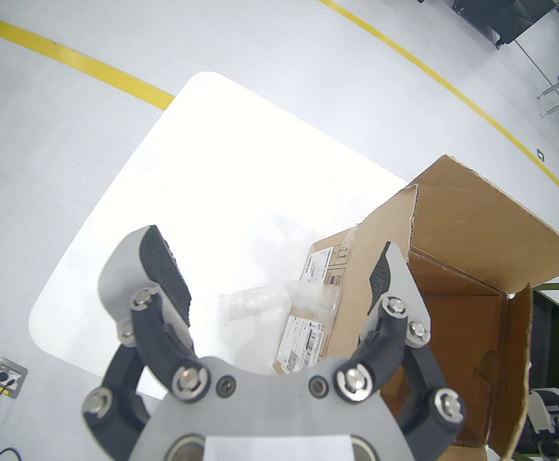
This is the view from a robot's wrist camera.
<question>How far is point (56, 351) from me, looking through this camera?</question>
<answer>Somewhere near 29 cm.</answer>
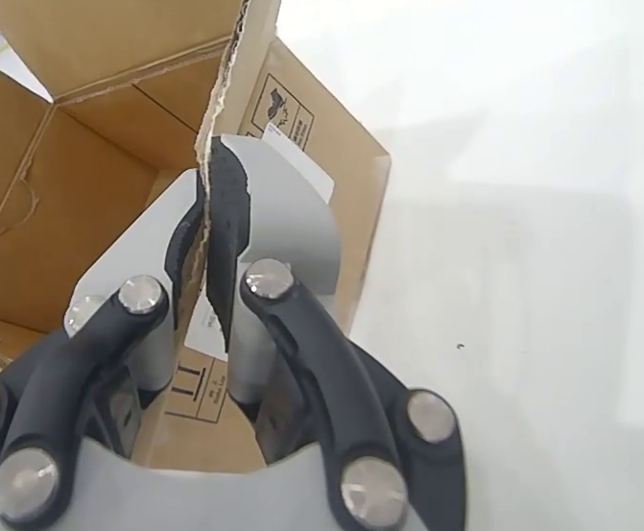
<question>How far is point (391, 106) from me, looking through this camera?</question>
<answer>Somewhere near 40 cm.</answer>
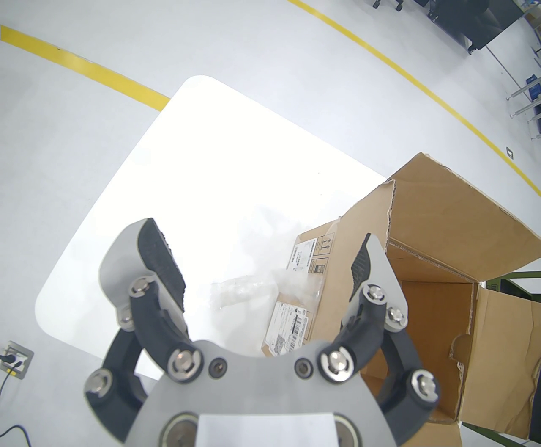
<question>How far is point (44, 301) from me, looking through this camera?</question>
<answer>Somewhere near 30 cm.</answer>
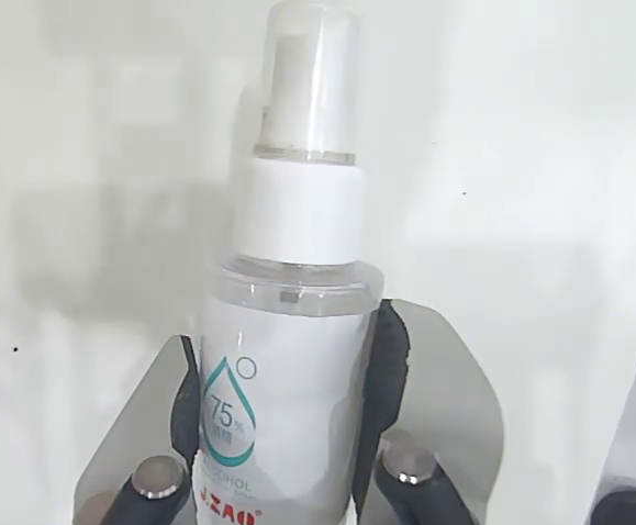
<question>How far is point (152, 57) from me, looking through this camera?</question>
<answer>Somewhere near 17 cm.</answer>
